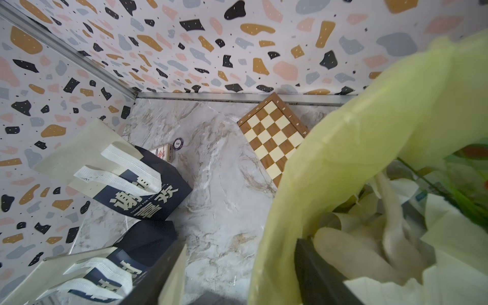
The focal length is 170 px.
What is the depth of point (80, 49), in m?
0.57
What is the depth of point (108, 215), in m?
0.58
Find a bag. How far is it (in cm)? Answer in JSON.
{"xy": [109, 169], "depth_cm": 32.2}
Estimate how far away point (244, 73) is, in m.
0.45
